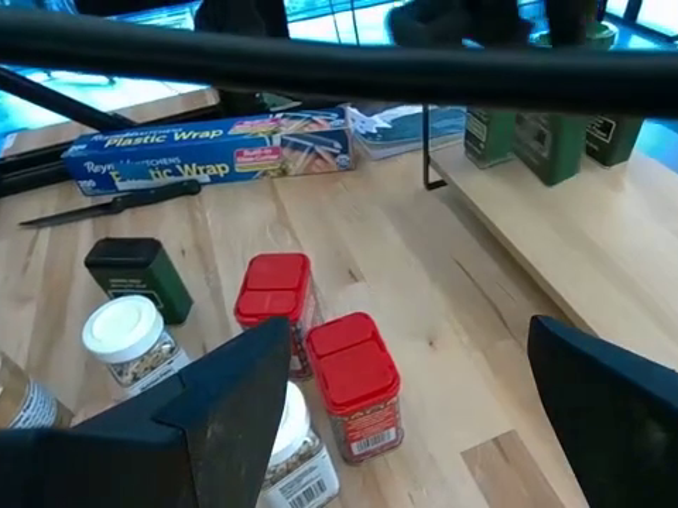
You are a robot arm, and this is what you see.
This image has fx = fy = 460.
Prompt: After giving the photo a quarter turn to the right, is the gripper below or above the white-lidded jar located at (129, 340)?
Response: Below.

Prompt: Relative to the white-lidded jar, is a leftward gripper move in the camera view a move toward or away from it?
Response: Toward.

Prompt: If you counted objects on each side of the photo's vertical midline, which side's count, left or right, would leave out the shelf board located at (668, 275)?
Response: Left.

